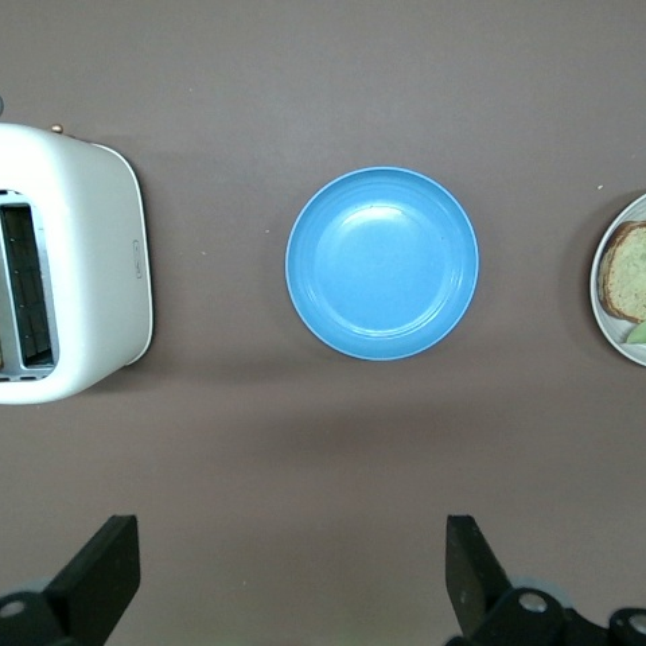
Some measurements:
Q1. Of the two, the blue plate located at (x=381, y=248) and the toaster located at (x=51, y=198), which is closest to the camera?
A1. toaster

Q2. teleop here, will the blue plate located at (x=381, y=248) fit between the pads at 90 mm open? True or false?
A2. false

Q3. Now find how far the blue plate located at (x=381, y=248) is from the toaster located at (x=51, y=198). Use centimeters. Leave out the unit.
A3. 31

